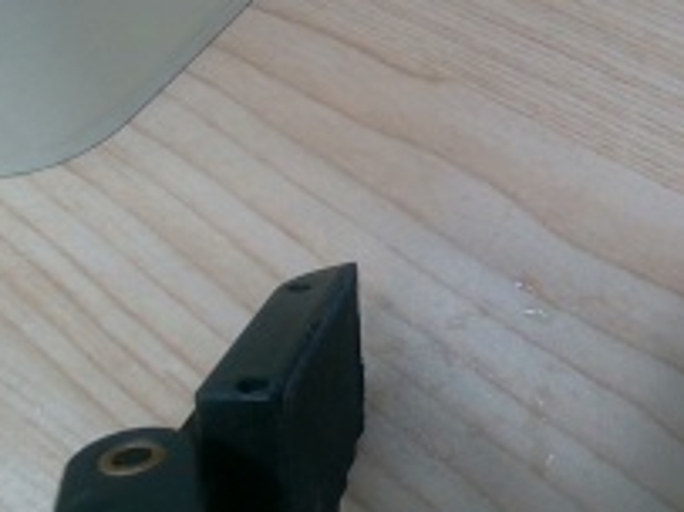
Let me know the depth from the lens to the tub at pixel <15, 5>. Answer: approximately 12.0 centimetres
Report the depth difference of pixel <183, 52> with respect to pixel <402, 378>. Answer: approximately 4.2 centimetres
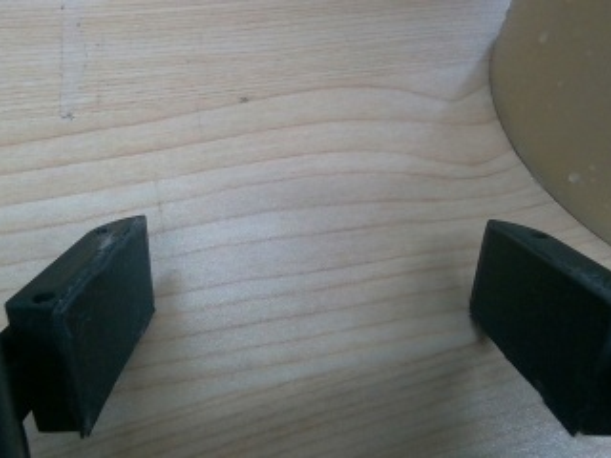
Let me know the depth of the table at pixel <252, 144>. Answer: approximately 12.4 centimetres
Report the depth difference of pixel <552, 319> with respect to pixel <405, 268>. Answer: approximately -3.7 centimetres
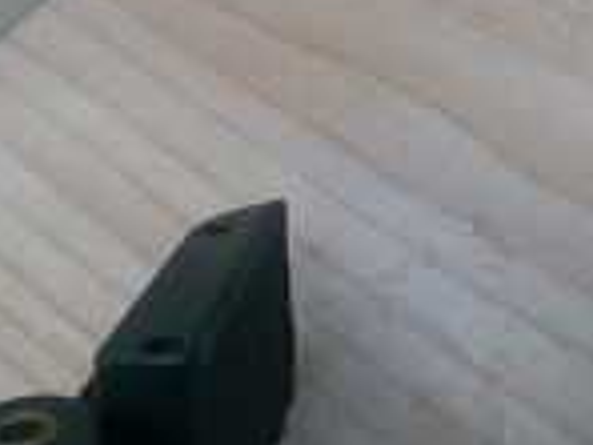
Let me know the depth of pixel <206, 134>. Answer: approximately 13.1 centimetres
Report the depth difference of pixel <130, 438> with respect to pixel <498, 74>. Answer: approximately -6.2 centimetres
